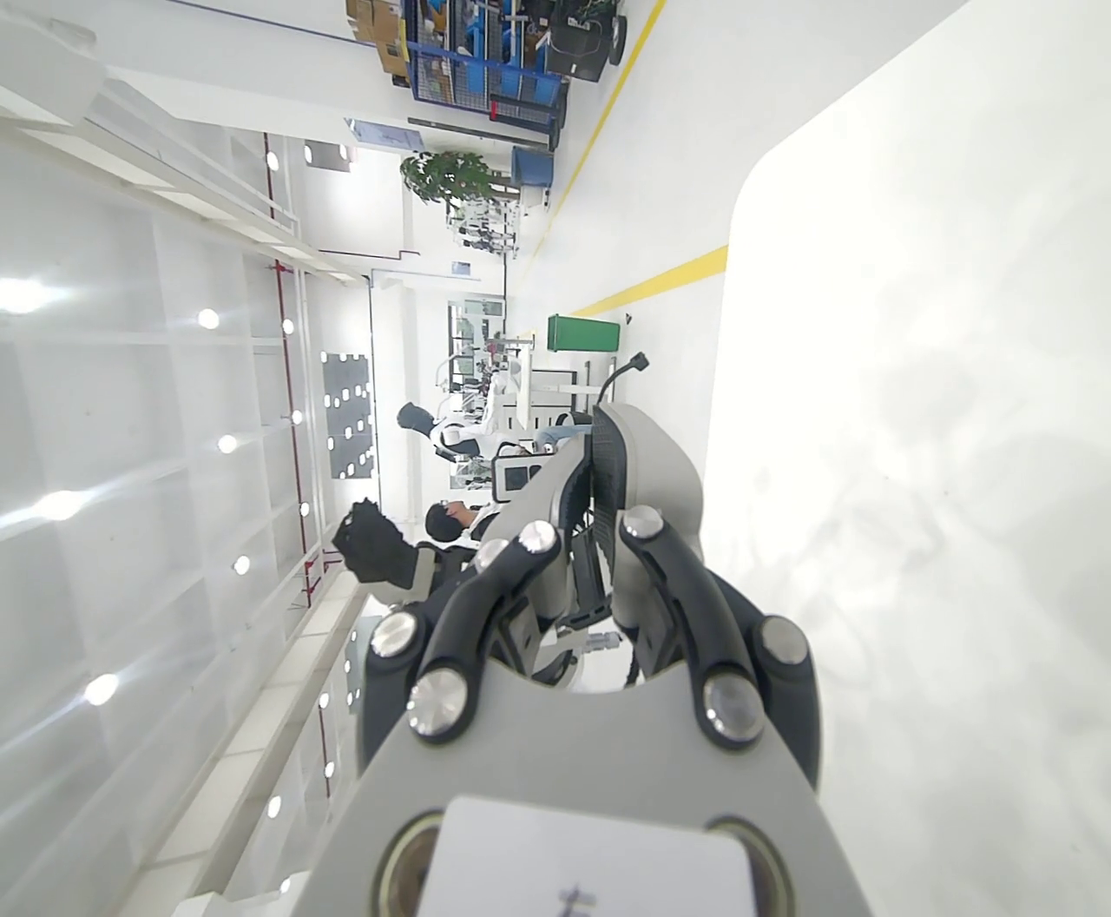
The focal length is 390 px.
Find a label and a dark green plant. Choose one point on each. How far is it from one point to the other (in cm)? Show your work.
Label: at (503, 858), depth ≈ 4.4 cm
Dark green plant: at (449, 176), depth ≈ 476.3 cm
Difference in the image plane ≈ 359.7 cm
Depth difference = 476.3 - 4.4 = 471.9 cm
Total distance = √(difference in the image plane² + depth difference²) = √(359.7² + 471.9²) = 593.4 cm
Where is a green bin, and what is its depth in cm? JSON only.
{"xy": [568, 333], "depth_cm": 252.4}
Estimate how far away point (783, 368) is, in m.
0.335
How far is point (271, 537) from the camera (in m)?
5.565
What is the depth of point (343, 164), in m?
5.974
